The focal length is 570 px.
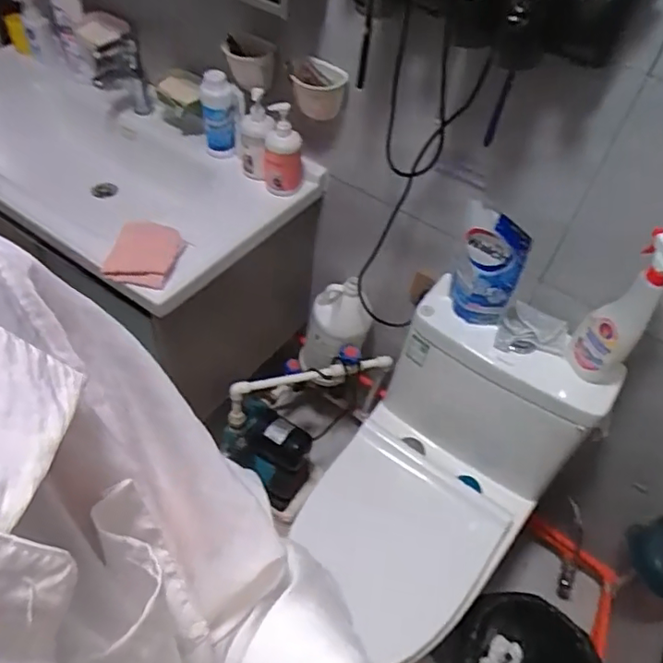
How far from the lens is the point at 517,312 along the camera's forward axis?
3.607 ft

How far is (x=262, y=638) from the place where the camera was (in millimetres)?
313

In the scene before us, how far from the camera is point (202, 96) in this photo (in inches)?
45.51

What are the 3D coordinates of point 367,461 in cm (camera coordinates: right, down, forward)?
(7.7, 28.0, 122.3)

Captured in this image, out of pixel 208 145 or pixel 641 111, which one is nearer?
pixel 641 111

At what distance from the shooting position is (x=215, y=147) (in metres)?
1.224

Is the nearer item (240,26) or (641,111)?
(641,111)

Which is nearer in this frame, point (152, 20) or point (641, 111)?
point (641, 111)

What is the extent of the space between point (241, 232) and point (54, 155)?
1.683 ft

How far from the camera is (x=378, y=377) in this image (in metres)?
1.575

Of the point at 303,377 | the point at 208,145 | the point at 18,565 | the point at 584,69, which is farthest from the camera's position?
the point at 303,377

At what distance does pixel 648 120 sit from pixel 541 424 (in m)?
0.542

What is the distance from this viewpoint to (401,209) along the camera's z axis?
1176 millimetres

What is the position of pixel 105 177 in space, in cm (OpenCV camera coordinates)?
(-53.3, -36.3, 133.6)

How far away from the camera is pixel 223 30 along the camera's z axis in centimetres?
99.2

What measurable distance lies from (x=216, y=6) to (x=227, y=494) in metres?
0.894

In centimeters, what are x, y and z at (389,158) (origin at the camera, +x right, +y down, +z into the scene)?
(10.5, -31.6, 103.5)

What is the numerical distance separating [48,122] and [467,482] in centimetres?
127.3

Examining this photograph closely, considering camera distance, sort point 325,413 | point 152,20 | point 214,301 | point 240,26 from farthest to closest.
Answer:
point 325,413 > point 214,301 > point 152,20 > point 240,26

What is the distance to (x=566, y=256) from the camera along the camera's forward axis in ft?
3.370

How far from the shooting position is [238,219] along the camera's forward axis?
1.247 metres

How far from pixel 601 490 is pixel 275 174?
1.029 metres

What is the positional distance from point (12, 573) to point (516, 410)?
3.322ft
